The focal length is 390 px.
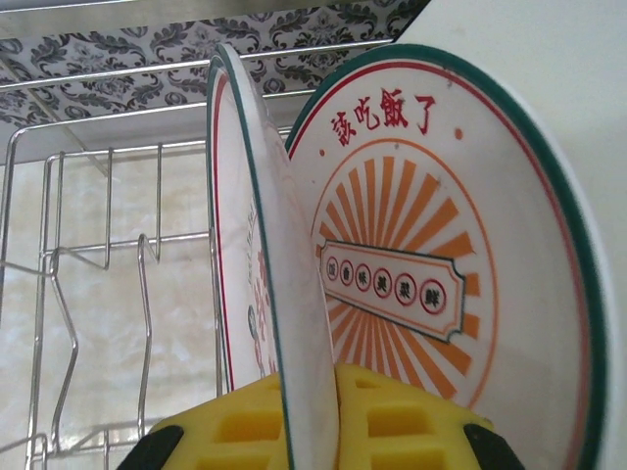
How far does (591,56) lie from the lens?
0.09 metres

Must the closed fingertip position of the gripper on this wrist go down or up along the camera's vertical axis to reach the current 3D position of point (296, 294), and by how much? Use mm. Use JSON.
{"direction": "up", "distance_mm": 27}

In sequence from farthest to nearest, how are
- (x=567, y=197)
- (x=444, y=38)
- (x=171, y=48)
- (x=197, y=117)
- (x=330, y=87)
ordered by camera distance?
(x=197, y=117)
(x=171, y=48)
(x=330, y=87)
(x=444, y=38)
(x=567, y=197)

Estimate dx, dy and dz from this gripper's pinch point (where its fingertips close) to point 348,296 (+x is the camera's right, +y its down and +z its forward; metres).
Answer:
(0.014, -0.011, 0.072)

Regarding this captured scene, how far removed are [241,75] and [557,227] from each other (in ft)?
0.24

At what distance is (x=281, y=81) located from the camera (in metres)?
0.23

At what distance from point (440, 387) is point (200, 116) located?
0.21 metres

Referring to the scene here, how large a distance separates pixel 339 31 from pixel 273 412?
18.8 centimetres

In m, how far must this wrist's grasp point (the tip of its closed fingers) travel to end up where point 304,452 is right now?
0.04

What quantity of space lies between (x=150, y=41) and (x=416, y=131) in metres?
0.14

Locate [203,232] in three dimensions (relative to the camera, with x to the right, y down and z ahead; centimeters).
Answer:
(-7.1, -0.4, 24.9)

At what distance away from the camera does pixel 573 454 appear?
2.95 inches

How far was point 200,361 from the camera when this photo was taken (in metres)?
0.23

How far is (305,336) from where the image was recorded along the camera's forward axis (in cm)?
6.1

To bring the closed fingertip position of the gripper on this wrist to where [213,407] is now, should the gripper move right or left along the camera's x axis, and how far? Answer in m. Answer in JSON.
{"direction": "left", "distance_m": 0.019}

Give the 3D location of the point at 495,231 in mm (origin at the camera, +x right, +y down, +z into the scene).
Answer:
(47, -2, 100)

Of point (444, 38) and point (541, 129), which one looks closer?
point (541, 129)

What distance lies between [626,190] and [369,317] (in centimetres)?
9.2

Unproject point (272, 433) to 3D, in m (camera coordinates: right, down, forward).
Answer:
(-0.007, 0.036, 0.070)

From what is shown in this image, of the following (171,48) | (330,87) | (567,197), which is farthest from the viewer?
(171,48)

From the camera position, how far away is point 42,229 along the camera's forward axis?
0.25m

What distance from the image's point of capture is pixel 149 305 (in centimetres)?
24.1

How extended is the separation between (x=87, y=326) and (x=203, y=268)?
79mm

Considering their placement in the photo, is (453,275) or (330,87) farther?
(330,87)

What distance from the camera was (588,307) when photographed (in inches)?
2.86

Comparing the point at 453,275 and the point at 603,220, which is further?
the point at 453,275

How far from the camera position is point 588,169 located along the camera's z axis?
93 millimetres
